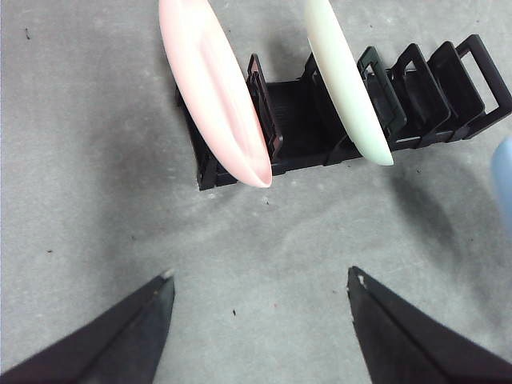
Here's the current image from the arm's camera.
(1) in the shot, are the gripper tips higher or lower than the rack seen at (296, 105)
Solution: In the shot, the gripper tips appear lower than the rack seen at (296, 105).
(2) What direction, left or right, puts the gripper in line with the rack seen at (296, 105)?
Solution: To grasp the rack seen at (296, 105), the jaws have to slide right.
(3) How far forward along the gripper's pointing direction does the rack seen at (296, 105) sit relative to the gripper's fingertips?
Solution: Along where the gripper points, the separation between its tips and the rack seen at (296, 105) is 14.2 in.
